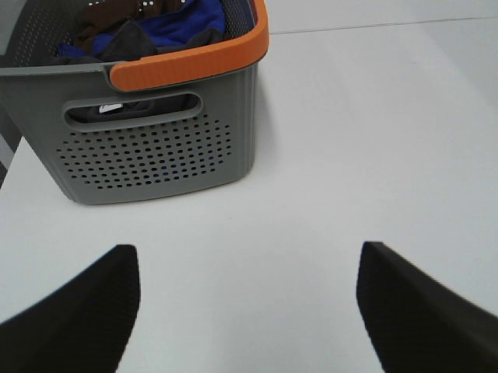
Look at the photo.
Q1. Where's the basket at x=156, y=155 relative to the claw, left or right?
A1. left

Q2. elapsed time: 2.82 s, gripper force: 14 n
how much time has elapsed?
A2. 2.82 s

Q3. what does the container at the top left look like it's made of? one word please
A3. plastic

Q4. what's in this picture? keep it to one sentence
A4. a gray perforated laundry basket with an orange strip on its rim sits on a white surface, holding dark blue, black and brown fabric, with two dark gripper tips at the bottom of the view.

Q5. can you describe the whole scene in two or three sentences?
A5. a white surface takes up most of the view, and a gray basket with an orange section on its rim stands at the upper left with some dark cloth inside. two black gripper fingers reach in from the bottom edge, and nothing is between them. the rest of the surface is empty.

